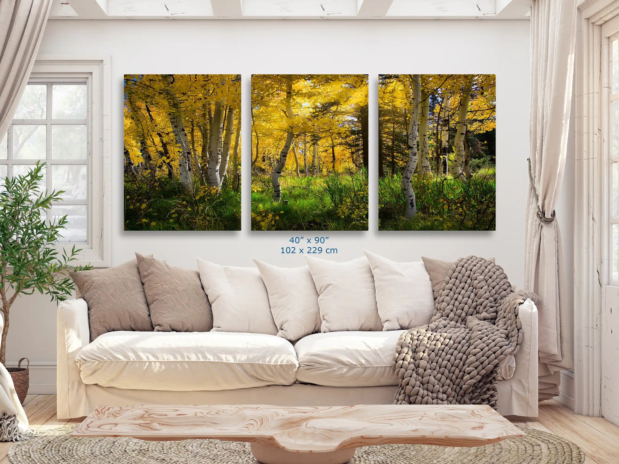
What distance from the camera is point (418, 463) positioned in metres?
2.41

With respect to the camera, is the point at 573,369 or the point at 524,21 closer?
the point at 573,369

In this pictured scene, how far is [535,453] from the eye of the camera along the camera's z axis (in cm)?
250

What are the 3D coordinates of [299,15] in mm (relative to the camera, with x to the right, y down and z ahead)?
(-74, -1545, 3814)

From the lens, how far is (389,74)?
3887 millimetres

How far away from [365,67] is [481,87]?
33.5 inches

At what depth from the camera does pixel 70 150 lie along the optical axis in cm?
392

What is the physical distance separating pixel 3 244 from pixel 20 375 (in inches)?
32.1

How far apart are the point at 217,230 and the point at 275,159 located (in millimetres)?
667

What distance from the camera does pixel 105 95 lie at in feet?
12.6

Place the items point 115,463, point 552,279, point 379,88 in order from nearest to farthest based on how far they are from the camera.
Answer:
point 115,463 → point 552,279 → point 379,88

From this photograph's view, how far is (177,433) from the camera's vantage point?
1.66m

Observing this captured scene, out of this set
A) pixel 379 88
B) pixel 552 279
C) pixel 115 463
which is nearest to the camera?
pixel 115 463

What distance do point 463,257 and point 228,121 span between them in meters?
1.94

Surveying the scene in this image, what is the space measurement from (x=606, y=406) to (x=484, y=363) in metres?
0.94

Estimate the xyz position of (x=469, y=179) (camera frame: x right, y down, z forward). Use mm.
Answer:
(1164, -381, 3877)

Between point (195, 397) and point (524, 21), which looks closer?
point (195, 397)

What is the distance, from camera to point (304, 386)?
2.79 meters

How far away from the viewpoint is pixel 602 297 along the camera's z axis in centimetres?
310

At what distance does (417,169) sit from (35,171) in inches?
101

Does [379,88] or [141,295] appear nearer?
[141,295]

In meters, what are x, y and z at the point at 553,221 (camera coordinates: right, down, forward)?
(1.47, -0.06, 3.22)

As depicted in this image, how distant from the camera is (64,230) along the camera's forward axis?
388 cm
